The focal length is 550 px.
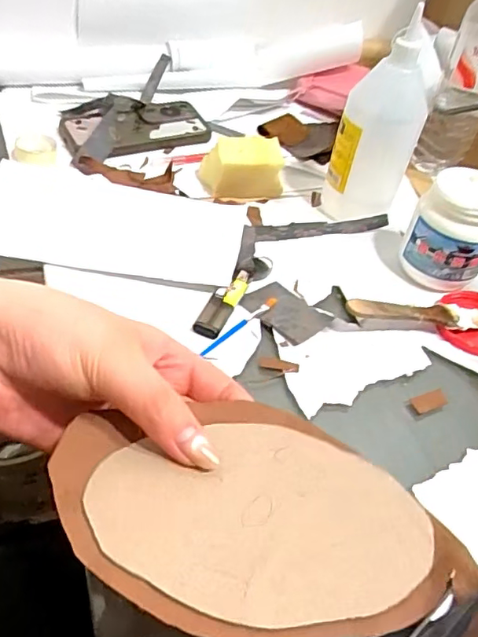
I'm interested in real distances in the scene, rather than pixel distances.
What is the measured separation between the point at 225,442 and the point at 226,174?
1.269ft

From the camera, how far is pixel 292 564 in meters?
0.19

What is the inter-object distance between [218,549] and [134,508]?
3.6cm

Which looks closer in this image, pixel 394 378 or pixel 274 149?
pixel 394 378

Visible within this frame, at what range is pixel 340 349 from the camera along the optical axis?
45.8 centimetres

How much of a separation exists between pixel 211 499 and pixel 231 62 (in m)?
0.69

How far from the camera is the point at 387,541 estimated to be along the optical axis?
20.1 centimetres

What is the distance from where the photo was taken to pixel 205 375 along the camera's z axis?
27.9 centimetres

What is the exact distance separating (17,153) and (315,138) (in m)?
0.35

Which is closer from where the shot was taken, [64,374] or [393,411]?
[64,374]

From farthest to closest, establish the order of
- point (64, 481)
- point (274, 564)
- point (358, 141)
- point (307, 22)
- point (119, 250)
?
point (307, 22)
point (119, 250)
point (358, 141)
point (64, 481)
point (274, 564)

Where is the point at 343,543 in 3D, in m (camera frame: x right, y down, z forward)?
(0.038, 0.083, 0.198)

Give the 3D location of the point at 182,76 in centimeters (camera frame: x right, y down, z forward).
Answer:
(-7.2, -30.4, 71.3)

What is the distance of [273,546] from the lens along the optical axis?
0.635 feet

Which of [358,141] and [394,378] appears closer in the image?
[394,378]

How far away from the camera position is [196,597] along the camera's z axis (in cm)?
17.6

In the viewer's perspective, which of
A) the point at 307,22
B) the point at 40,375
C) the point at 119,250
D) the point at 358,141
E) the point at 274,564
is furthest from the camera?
the point at 307,22

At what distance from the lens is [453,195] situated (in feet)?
1.57

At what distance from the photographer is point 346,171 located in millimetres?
538

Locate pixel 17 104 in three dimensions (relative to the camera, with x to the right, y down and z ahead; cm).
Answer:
(-26.3, -25.3, 67.3)

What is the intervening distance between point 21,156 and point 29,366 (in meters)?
0.41

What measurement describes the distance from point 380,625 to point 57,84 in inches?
28.38

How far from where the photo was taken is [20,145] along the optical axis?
1.937 ft
